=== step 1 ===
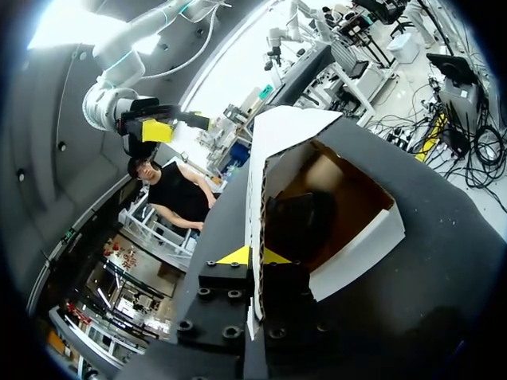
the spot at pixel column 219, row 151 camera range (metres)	4.7
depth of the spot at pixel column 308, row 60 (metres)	1.1
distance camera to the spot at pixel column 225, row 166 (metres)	4.9
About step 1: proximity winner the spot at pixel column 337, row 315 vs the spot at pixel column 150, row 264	spot at pixel column 337, row 315
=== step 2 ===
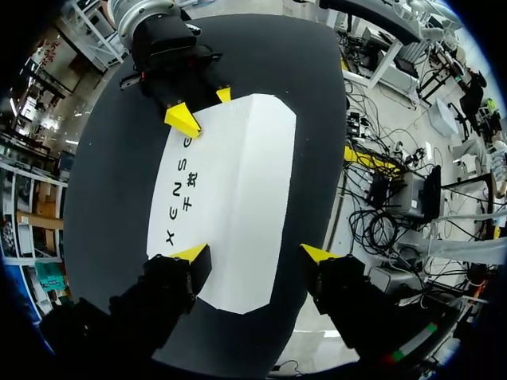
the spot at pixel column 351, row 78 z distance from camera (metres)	1.0
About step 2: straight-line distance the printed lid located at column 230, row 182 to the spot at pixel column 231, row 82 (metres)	0.2
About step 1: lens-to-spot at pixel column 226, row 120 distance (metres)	4.5
